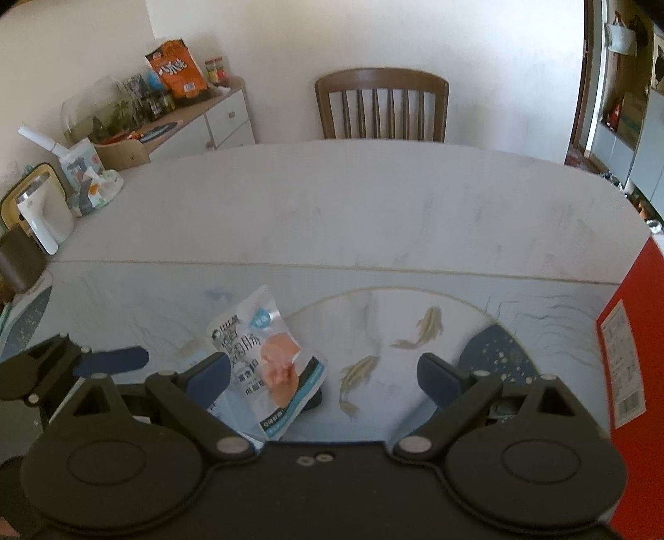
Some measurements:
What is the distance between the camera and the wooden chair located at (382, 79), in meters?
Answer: around 0.858 m
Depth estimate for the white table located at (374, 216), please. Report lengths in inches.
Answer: around 13.4 in
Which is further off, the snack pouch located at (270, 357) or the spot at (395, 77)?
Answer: the spot at (395, 77)
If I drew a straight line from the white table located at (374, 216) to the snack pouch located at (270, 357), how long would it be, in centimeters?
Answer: around 20.1 cm
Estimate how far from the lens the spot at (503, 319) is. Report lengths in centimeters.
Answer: around 23.1 cm
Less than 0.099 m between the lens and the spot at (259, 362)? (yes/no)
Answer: no
